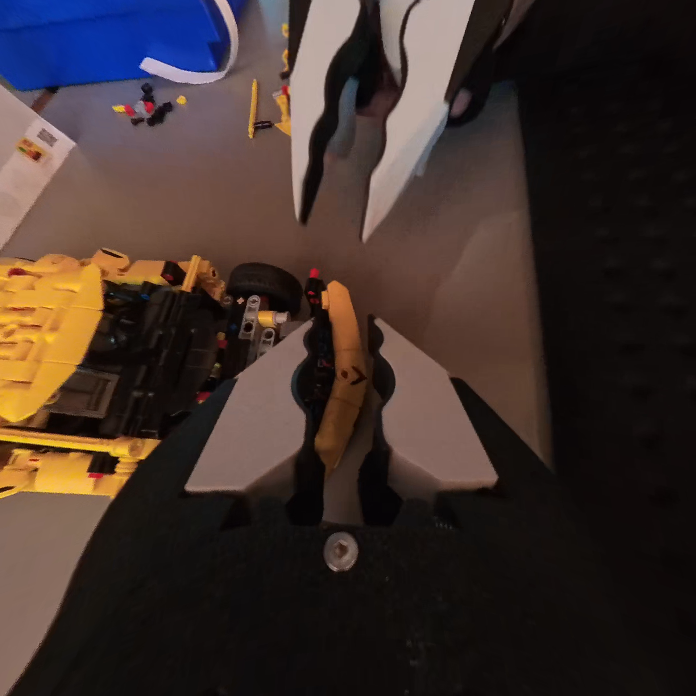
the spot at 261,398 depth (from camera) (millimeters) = 86
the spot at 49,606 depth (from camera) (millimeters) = 147
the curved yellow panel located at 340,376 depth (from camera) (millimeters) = 134
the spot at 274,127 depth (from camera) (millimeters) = 266
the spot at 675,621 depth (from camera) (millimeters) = 101
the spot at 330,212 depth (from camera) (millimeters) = 219
